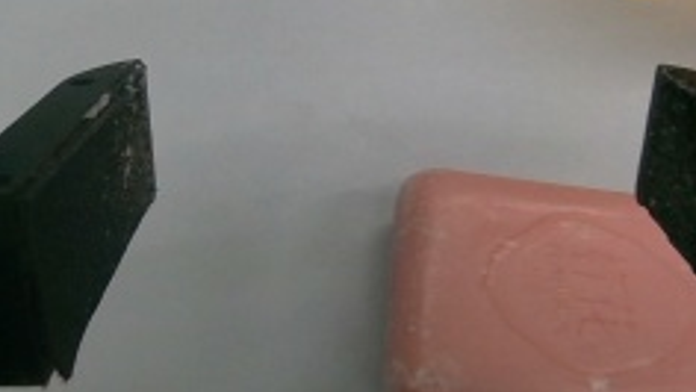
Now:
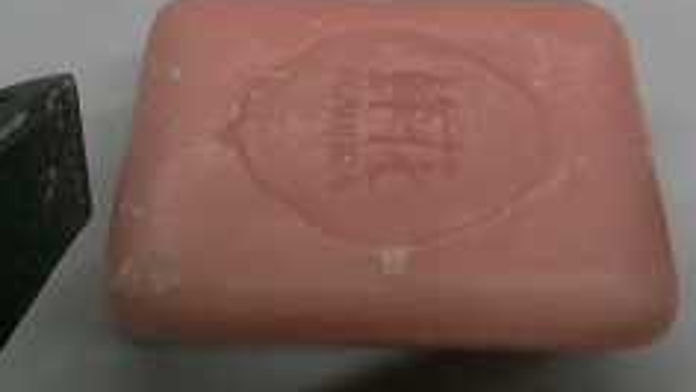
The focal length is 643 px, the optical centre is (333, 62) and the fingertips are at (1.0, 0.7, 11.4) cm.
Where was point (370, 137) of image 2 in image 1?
[576, 297]
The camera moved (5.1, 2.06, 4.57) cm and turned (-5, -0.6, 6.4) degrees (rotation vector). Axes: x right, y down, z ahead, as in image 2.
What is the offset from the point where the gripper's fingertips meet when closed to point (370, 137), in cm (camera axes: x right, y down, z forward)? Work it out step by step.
In image 1: (576, 297)
Lens distortion: small
Corrected for the turn = (576, 297) rotated by (5, 0.6, -6.4) degrees = (599, 208)
Shift in x = 599 - 370 = 229 px
Pixels from centre = 599 - 333 = 266 px
Depth = (focal length * move right - pixels from centre * move ahead) / shift = (643 * 5.1 - 266 * 4.57) / 229 = (3279.3 - 1215.62) / 229 = 2063.68 / 229 = 9.0 cm
Right of the camera = (x - centre x) * depth / focal length = (370 - 333) * 9.0 / 643 = 0.5 cm
Down from the camera = (y - centre y) * depth / focal length = (137 - 62) * 9.0 / 643 = 1.0 cm
From the fingertips = (right, down, depth) - fingertips = (0.5, 1.0, 9.0) - (1.0, 0.7, 11.4) = (-0.5, 0.3, -2.4) cm
Would the fingertips close on that exact spot? yes
